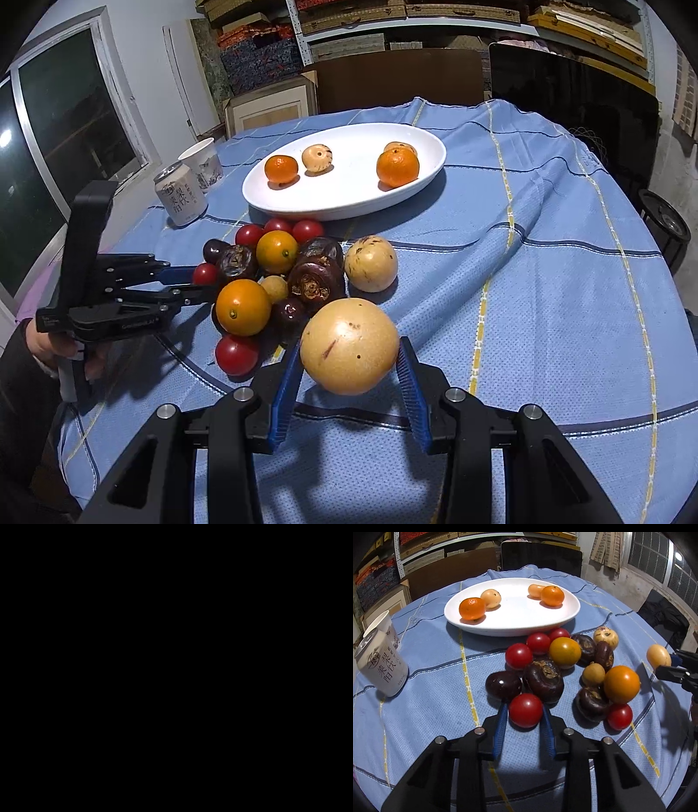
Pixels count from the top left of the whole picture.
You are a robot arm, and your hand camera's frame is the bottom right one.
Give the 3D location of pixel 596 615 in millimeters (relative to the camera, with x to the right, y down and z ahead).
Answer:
(167, -134, 249)

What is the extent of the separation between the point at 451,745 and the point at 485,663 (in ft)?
0.359

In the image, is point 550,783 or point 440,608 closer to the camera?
point 550,783

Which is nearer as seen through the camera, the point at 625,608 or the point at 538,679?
the point at 538,679

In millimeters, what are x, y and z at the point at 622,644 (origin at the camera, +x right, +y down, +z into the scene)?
(185, -56, 191)

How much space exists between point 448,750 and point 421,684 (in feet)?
0.400

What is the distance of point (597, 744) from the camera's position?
0.066 metres

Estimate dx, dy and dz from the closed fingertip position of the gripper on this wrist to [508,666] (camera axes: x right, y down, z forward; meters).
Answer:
(-0.017, -0.043, 0.026)

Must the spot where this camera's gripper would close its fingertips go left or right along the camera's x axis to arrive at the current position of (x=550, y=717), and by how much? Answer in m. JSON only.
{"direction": "right", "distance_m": 0.021}

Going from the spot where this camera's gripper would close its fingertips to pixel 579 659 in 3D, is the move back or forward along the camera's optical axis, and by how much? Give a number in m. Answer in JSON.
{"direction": "forward", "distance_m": 0.027}

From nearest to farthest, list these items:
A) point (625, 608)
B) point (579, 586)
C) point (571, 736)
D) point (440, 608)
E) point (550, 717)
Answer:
point (571, 736) < point (550, 717) < point (440, 608) < point (625, 608) < point (579, 586)

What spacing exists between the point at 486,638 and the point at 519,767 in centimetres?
16.7

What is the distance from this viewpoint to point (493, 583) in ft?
0.908

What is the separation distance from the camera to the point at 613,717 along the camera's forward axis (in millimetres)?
104

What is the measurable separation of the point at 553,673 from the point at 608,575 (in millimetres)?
1663

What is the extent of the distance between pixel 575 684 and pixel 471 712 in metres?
0.118

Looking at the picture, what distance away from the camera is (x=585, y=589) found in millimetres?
318

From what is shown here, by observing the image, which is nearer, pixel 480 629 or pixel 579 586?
pixel 480 629

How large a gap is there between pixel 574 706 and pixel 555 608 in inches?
7.68

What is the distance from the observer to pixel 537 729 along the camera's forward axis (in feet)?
0.382

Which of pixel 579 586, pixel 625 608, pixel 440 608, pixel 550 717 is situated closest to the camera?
pixel 550 717

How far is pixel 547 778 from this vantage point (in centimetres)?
8.9

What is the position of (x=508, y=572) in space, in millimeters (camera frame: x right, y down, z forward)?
(-61, -424, 435)

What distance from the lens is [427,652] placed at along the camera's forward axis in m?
0.168

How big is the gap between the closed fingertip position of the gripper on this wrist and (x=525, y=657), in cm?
5.2

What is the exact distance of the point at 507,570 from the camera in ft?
3.007

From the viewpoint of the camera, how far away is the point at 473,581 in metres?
0.387
